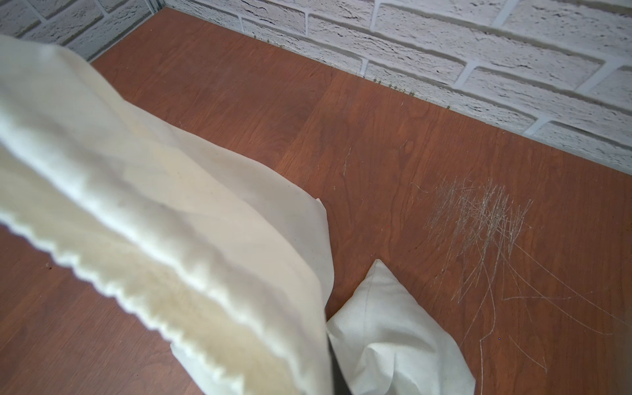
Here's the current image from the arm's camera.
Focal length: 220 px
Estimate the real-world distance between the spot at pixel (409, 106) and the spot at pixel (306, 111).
I'd say 0.192 m.
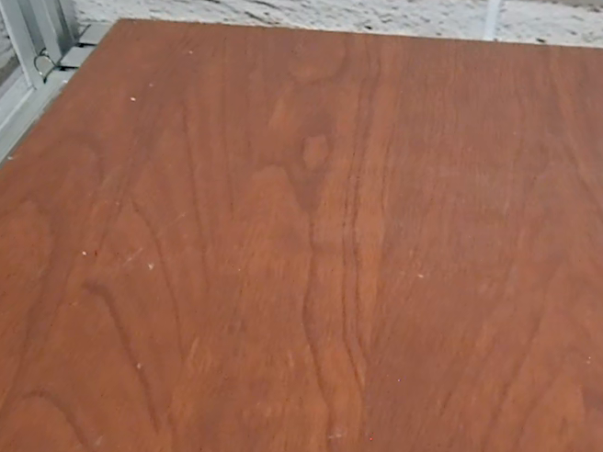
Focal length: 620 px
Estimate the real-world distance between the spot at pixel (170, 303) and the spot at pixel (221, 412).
I'd say 0.055 m.
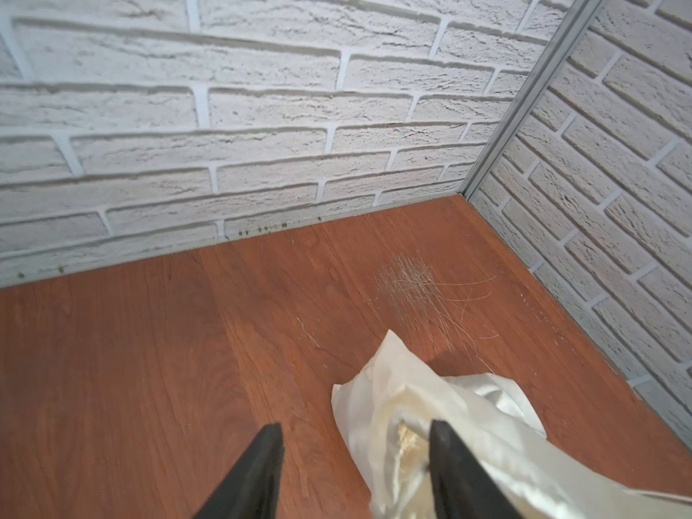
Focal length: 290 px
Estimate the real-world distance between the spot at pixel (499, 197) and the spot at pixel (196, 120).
I'd say 0.627 m.
